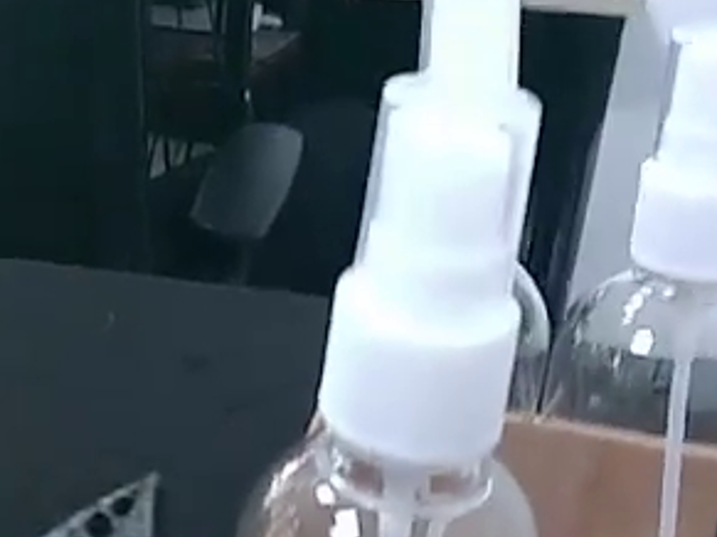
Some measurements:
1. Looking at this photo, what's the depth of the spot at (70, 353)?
Around 31.9 centimeters.
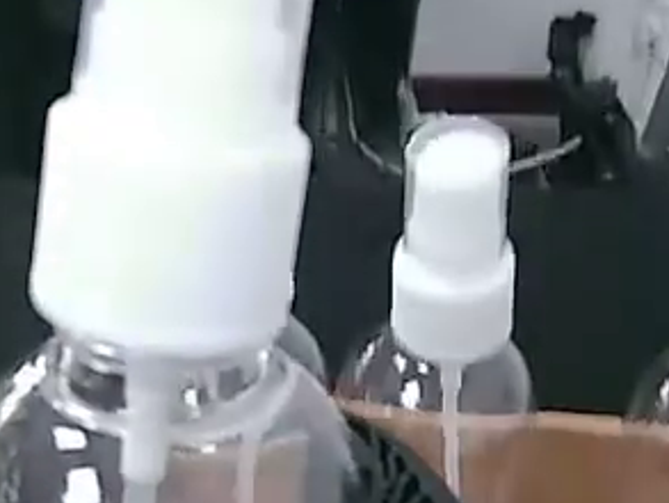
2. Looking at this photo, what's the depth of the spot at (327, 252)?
Around 34.6 centimeters.
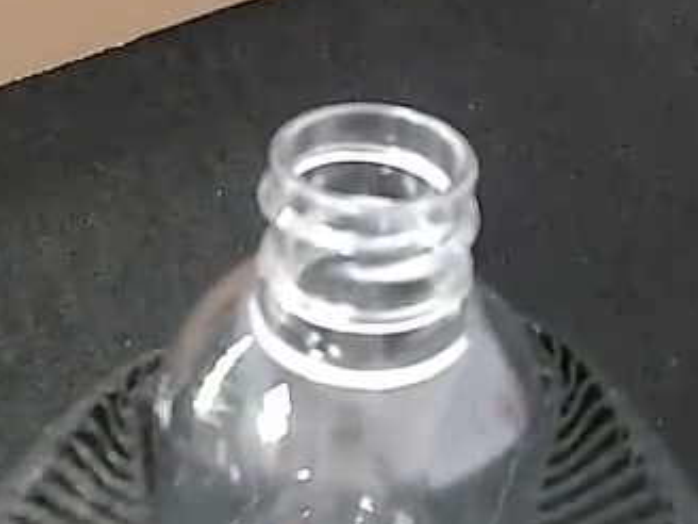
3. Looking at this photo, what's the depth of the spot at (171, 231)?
Around 18.9 centimeters.
